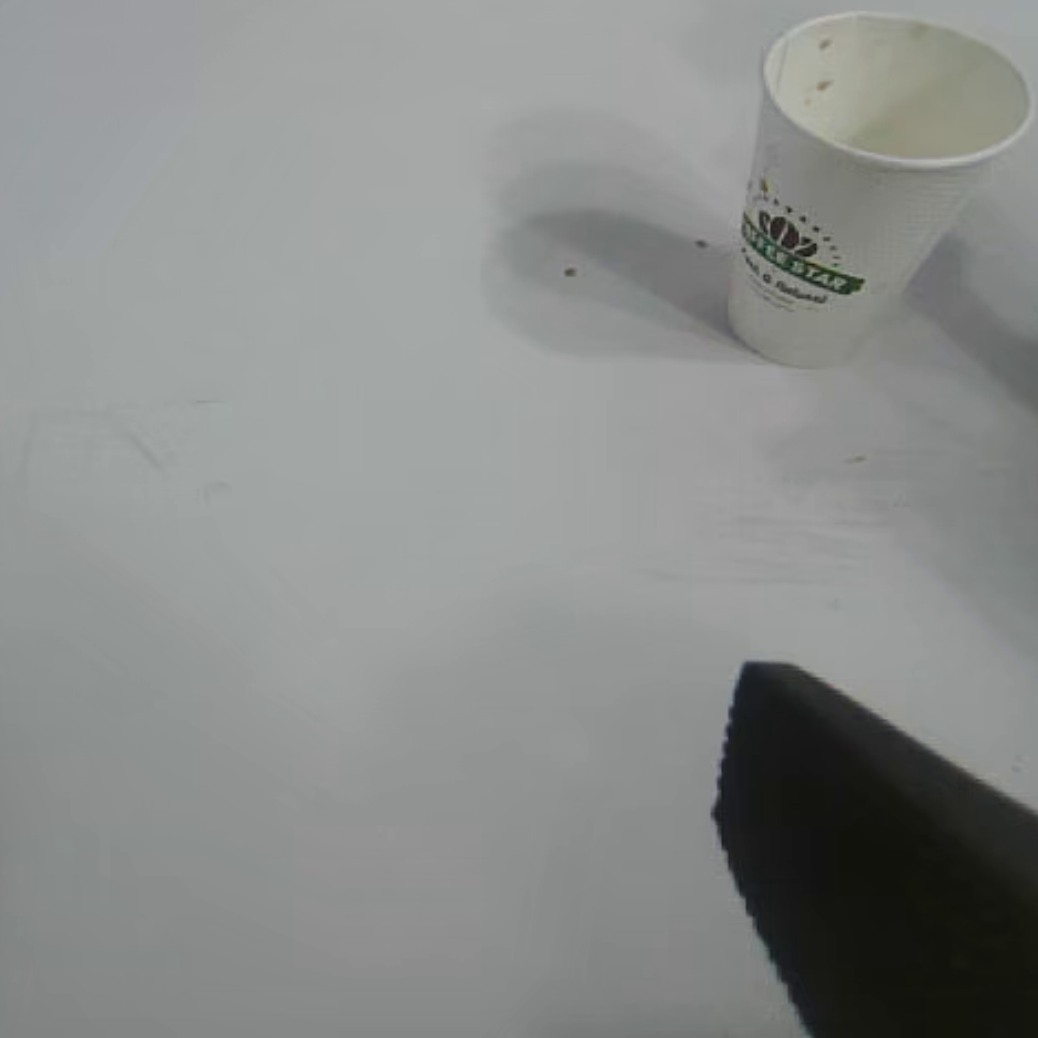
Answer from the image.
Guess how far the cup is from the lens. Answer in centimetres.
42.6 cm or so.

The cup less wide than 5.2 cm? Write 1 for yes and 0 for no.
0

